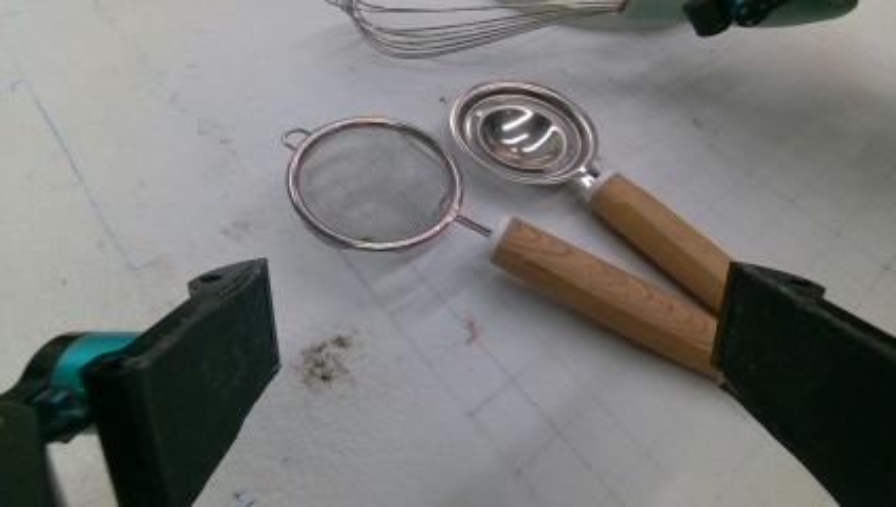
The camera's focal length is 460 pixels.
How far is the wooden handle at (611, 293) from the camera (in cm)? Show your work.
Real size ≈ 2.0 cm
Edges: (598, 321), (622, 271)
Size in pixels = √((622 − 598)² + (321 − 271)²) = 55 px
Distance = focal length × real size ÷ size in pixels = 460 × 2.0 ÷ 55 = 16.7 cm
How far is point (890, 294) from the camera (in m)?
0.204
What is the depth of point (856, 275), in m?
0.208
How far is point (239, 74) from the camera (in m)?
0.250
